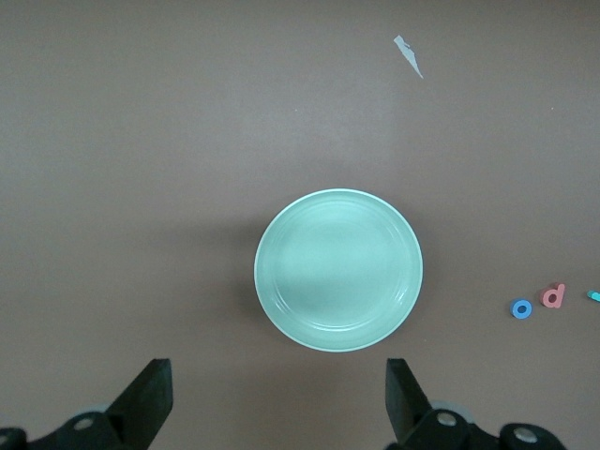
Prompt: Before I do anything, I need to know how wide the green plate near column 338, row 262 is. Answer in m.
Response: about 0.197 metres

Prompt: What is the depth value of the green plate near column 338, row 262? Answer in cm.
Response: about 44.7 centimetres

